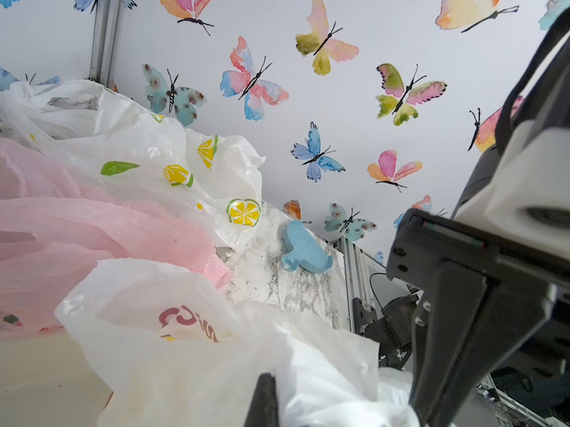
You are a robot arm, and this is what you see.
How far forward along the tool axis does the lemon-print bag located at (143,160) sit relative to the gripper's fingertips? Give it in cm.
That'd be 34.1 centimetres.
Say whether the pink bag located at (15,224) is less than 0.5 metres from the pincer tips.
yep
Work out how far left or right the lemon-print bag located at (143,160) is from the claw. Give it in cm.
Estimate: 19.3 centimetres to the left.
